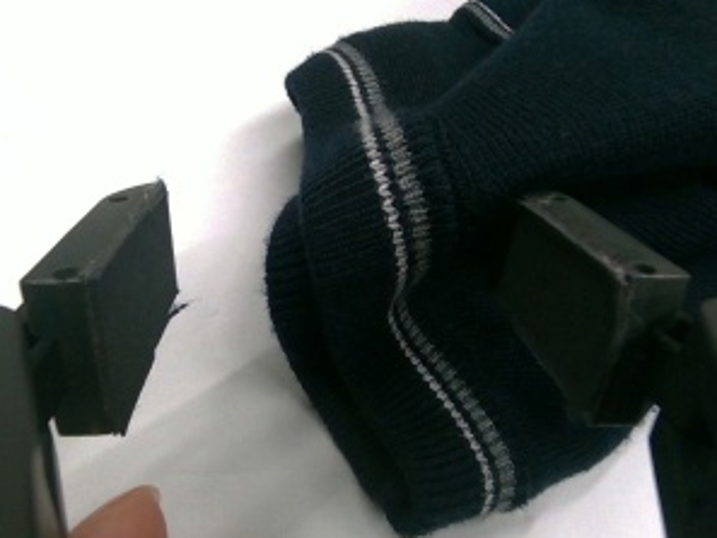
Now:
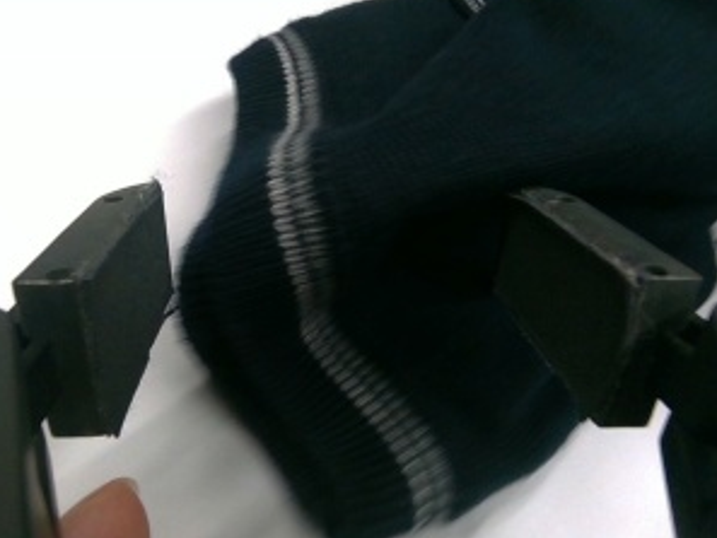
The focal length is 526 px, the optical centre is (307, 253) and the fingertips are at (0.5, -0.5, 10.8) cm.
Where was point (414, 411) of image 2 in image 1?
[481, 401]
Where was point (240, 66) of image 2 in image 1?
[299, 78]
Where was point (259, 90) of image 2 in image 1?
[323, 95]
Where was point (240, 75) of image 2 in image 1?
[301, 86]
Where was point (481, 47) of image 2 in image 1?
[551, 26]
